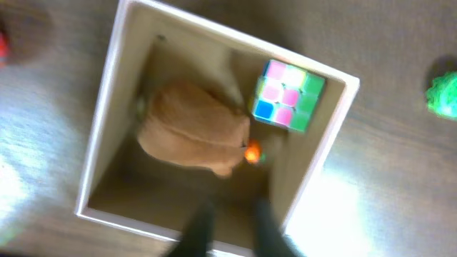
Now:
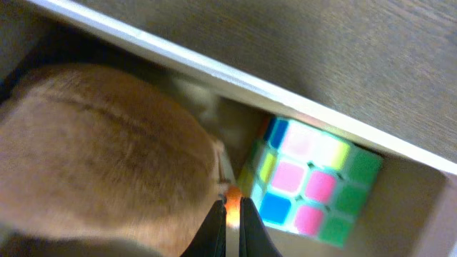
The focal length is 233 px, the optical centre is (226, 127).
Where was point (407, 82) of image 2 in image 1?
[358, 14]
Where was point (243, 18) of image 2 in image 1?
out of view
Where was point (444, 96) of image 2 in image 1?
[387, 21]
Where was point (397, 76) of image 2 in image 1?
[350, 10]
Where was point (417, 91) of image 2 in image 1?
[366, 19]
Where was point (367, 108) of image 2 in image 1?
[329, 35]
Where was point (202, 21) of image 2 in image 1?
out of view
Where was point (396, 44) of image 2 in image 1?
out of view
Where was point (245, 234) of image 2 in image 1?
on the gripper
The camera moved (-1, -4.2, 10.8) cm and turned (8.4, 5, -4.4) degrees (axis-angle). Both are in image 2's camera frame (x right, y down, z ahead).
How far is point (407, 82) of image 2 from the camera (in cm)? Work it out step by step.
In image 1: (358, 14)
Lens distortion: small
With the camera's turn undone = (358, 14) rotated by (-8.4, -5, 4.4) degrees = (332, 66)
Parallax in x = 332 - 407 = -75 px
Pixels from centre = 332 - 226 = 106 px
Depth = (focal length * move right - pixels from centre * move ahead) / parallax = (233 * (-1) - 106 * 10.8) / (-75) = (-233 - 1144.8) / (-75) = -1377.8 / (-75) = 18.4 cm
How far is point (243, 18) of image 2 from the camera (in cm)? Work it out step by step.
In image 1: out of view, so can't triangulate
Estimated depth ≈ 16.6 cm
